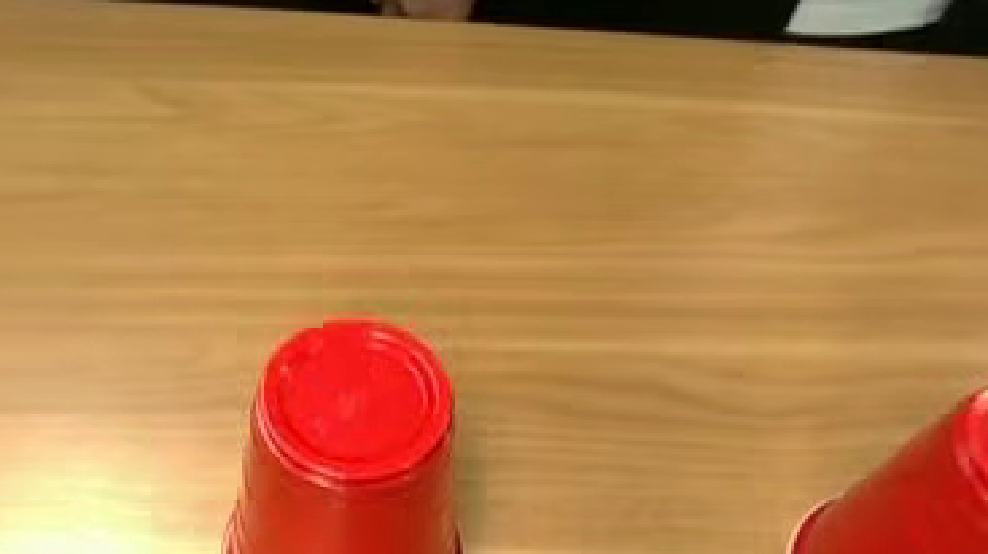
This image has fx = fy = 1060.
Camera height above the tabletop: 384mm.
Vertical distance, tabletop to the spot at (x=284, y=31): 0mm.
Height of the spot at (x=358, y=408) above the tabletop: 111mm.
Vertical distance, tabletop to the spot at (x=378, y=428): 111mm.
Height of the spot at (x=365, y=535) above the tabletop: 83mm.
